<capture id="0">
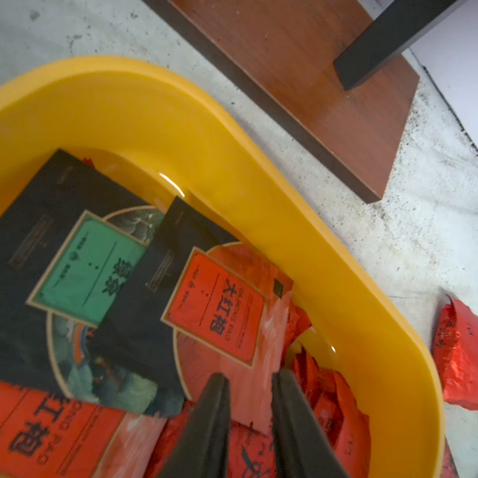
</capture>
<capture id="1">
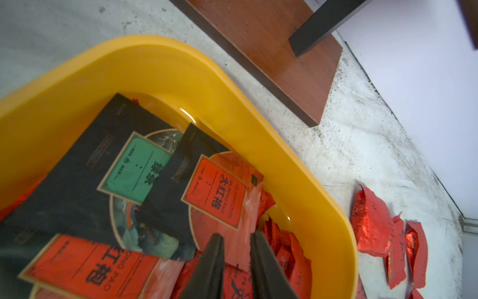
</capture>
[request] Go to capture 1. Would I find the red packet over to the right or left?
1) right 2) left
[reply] 1) right
